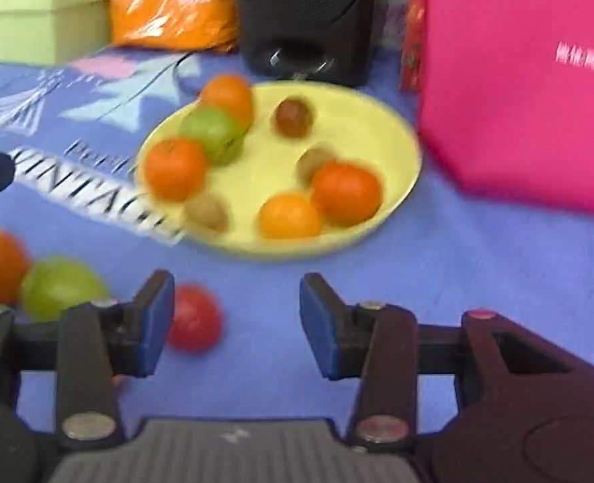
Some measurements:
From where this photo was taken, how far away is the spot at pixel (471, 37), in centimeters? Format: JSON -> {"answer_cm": 28.0}
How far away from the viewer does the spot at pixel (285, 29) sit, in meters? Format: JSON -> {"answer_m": 0.413}
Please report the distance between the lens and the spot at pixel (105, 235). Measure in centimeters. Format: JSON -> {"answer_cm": 28.6}
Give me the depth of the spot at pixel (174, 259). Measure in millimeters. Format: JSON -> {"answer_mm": 273}
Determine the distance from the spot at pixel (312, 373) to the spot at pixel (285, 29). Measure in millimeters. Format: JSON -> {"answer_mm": 312}
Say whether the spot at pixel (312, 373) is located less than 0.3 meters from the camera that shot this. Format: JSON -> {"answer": true}
